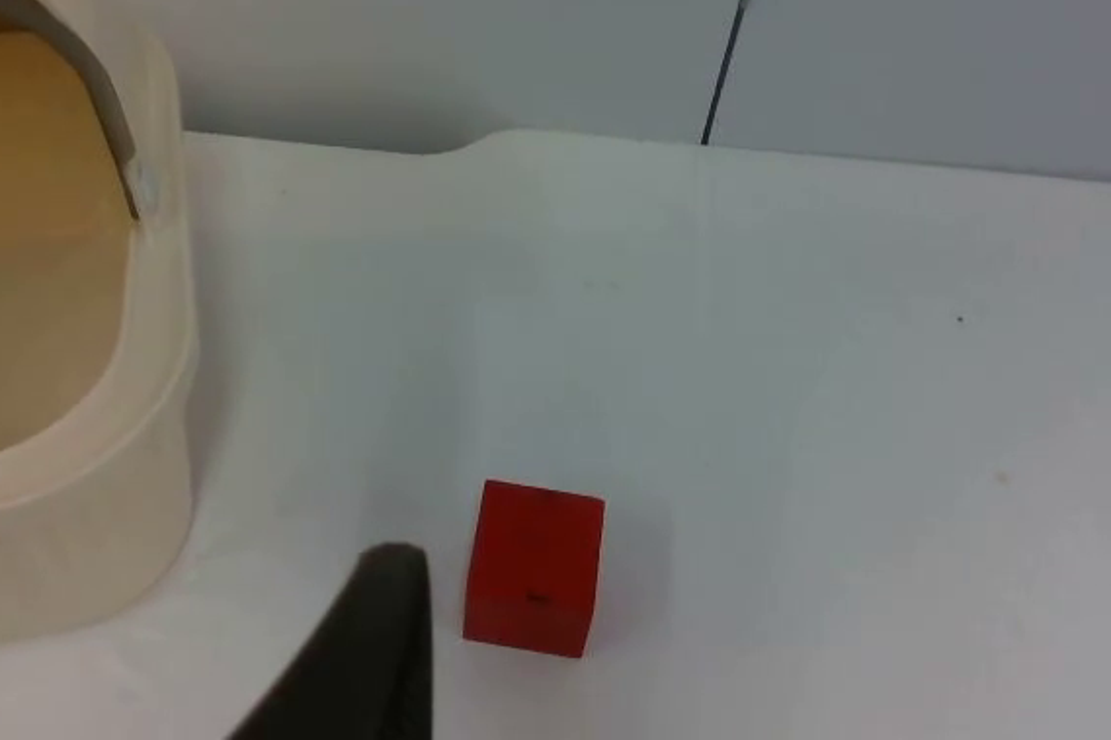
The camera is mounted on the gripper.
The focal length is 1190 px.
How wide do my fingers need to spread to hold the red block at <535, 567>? Probably around 0.050 metres.
